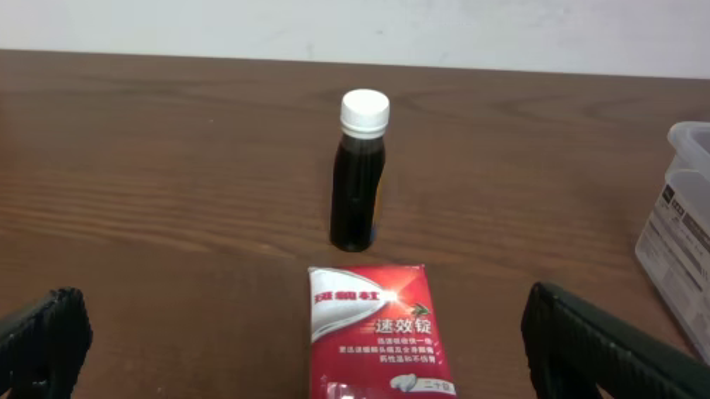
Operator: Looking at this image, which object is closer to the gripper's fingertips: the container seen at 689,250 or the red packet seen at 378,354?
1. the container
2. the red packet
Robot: 2. the red packet
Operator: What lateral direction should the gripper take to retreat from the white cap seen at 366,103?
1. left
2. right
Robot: 1. left
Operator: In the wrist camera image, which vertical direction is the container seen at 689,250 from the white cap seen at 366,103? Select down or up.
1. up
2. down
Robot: 2. down
